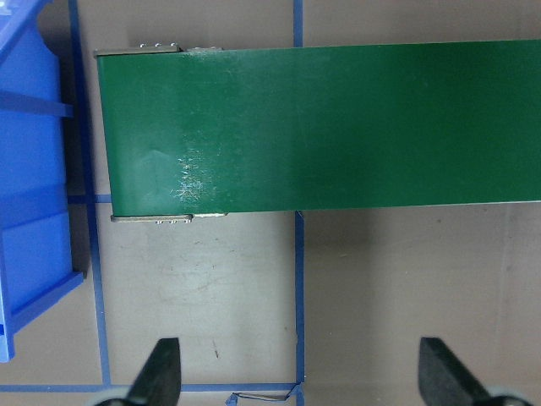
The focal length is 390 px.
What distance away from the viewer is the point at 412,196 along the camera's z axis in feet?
1.20

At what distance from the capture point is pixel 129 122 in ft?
1.18

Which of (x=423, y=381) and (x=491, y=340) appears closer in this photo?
(x=423, y=381)

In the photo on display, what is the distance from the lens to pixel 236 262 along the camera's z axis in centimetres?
44.9

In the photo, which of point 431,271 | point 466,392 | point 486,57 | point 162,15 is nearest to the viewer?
point 466,392

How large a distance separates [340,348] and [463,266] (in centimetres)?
17.3

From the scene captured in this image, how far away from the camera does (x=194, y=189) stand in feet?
1.21

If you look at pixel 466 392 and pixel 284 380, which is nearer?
pixel 466 392

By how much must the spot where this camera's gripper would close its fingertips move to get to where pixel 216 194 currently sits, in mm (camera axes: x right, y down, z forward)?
(-66, -66, 208)

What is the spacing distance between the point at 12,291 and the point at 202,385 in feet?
0.80

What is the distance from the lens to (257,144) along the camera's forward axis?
36.1 cm

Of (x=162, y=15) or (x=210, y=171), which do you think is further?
(x=162, y=15)

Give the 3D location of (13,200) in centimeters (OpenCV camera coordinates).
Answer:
(-22.7, -0.2, 33.9)

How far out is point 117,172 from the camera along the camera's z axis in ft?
1.20

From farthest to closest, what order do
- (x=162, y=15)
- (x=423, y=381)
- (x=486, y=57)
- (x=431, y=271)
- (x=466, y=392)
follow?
(x=431, y=271), (x=162, y=15), (x=486, y=57), (x=423, y=381), (x=466, y=392)

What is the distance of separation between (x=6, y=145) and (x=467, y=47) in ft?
1.34

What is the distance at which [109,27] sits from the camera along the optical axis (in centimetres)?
40.9

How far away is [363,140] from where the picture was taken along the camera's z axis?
14.16 inches

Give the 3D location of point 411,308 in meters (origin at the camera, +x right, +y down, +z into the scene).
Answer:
(0.160, 0.124, 0.458)

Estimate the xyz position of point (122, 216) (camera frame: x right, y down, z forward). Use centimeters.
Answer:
(-14.4, 1.3, 37.2)

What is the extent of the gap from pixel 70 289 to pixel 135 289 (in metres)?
0.07

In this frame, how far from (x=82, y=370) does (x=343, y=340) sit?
317 mm

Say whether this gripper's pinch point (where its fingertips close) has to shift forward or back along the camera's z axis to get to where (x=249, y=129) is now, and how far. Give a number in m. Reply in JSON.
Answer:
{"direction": "forward", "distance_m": 0.199}

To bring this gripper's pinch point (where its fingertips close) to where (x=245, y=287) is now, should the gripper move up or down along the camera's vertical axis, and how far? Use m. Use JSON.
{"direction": "down", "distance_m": 0.040}

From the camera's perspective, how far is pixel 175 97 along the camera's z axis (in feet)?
1.17

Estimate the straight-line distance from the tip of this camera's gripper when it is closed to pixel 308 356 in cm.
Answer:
33.3

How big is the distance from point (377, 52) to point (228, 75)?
134 mm
